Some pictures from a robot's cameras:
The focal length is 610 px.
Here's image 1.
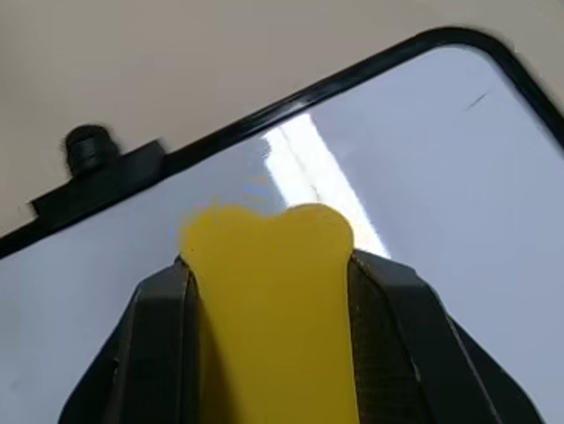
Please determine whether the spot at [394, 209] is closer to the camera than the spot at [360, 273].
no
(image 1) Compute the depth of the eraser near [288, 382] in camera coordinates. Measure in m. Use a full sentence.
The picture puts the eraser near [288, 382] at a depth of 0.090 m.
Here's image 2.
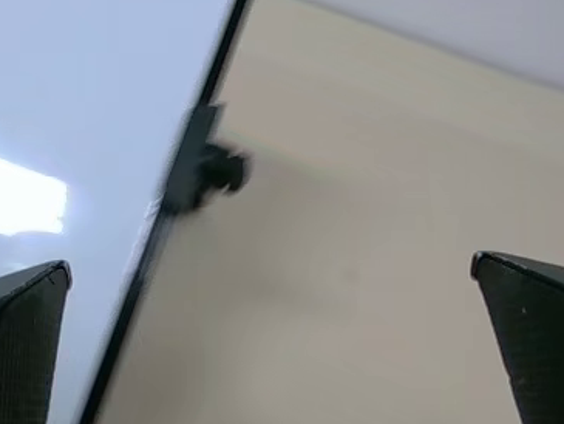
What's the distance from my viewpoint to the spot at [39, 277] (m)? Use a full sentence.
From where the picture was taken, the spot at [39, 277] is about 0.090 m away.
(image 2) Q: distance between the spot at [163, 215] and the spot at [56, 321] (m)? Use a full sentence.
The distance of the spot at [163, 215] from the spot at [56, 321] is about 0.105 m.
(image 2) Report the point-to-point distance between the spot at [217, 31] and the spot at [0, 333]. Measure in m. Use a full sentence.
The real-world distance between the spot at [217, 31] and the spot at [0, 333] is approximately 0.175 m.
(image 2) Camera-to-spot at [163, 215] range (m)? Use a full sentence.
In camera coordinates, the spot at [163, 215] has a depth of 0.200 m.
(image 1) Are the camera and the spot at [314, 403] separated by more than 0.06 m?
yes
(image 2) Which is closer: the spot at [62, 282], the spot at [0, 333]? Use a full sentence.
Of the spot at [62, 282] and the spot at [0, 333], nearest the camera position is the spot at [0, 333].
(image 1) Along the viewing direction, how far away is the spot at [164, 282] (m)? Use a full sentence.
The spot at [164, 282] appears at a camera distance of 0.090 m.
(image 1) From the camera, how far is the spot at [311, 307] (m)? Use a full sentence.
The camera's distance to the spot at [311, 307] comes out to 0.096 m.
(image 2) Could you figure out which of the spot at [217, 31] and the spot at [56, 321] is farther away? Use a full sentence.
In terms of distance to the camera, between the spot at [217, 31] and the spot at [56, 321] the larger belongs to the spot at [217, 31].
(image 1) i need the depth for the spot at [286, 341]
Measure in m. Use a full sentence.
From where the picture was taken, the spot at [286, 341] is about 0.093 m away.
